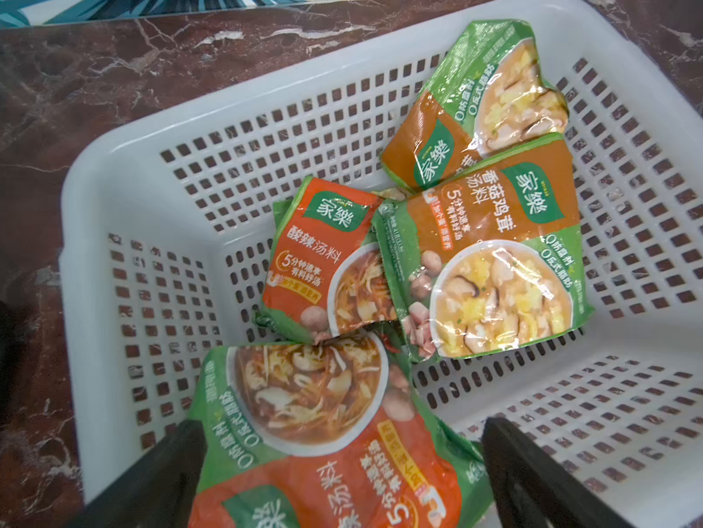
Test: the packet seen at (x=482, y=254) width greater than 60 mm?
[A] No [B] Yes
B
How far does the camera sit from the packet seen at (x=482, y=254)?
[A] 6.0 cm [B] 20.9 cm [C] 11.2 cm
B
